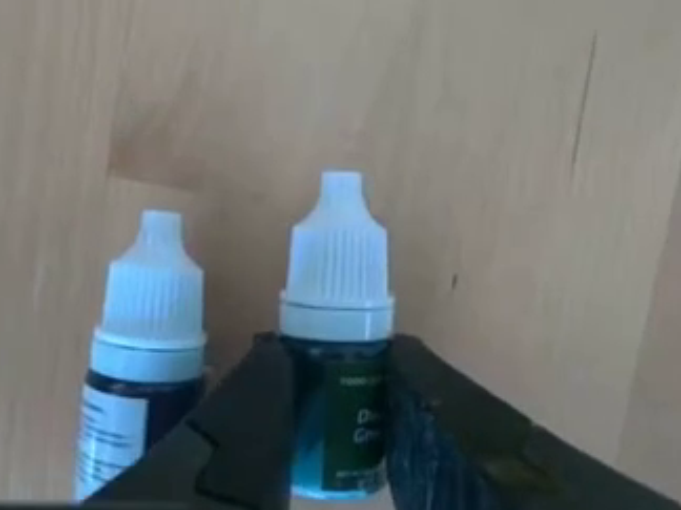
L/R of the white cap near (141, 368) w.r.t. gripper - Left
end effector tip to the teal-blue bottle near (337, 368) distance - 0.5 inches
